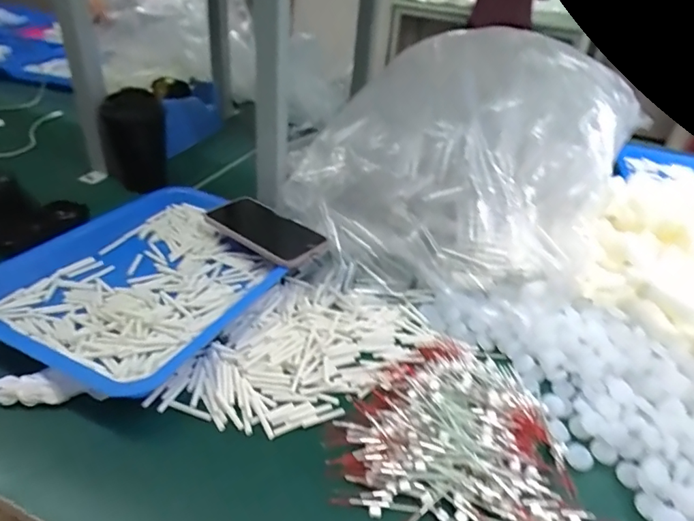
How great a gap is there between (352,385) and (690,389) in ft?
0.996

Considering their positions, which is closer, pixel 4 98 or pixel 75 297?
pixel 75 297

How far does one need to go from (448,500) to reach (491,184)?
0.292 metres

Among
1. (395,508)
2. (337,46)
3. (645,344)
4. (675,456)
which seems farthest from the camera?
(337,46)

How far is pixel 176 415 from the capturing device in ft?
1.388

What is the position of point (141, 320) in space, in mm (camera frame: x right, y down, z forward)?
(-204, 59, 478)

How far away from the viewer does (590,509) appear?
38.0 centimetres

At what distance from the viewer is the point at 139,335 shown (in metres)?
0.463

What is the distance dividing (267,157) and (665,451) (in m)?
0.517

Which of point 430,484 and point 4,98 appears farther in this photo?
point 4,98

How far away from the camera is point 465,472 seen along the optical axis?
1.260 feet

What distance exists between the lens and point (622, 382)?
0.462 meters

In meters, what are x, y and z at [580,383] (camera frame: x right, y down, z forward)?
(0.233, 0.123, 0.481)

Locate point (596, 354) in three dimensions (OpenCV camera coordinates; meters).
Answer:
(0.250, 0.094, 0.482)

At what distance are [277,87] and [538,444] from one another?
46.2 cm

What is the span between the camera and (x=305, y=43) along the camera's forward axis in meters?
0.813

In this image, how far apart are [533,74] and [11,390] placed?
0.684 meters

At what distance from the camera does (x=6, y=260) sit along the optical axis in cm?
50.3

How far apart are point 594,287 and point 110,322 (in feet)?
1.719

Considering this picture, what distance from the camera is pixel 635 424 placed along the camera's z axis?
1.415 ft

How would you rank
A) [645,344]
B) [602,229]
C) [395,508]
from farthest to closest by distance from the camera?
[602,229]
[645,344]
[395,508]

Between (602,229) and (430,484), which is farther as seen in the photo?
(602,229)

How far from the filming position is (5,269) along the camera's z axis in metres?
0.499
